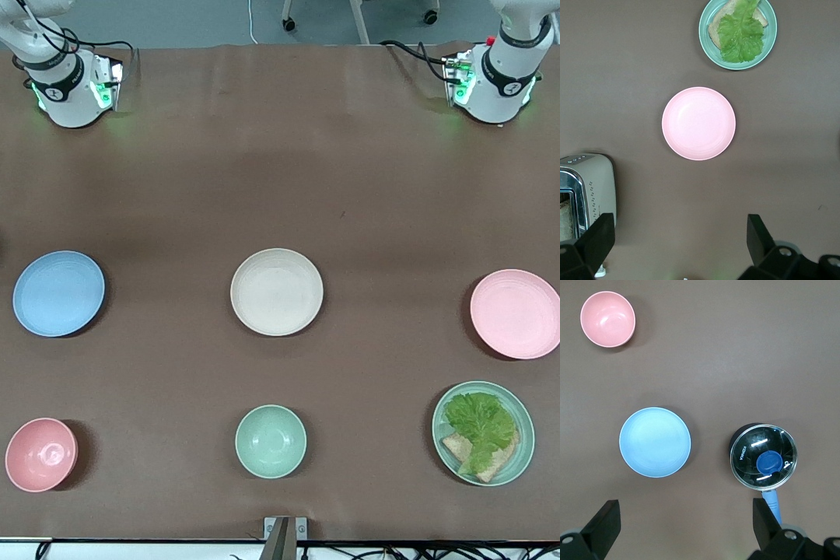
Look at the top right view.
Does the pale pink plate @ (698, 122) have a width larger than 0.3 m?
no

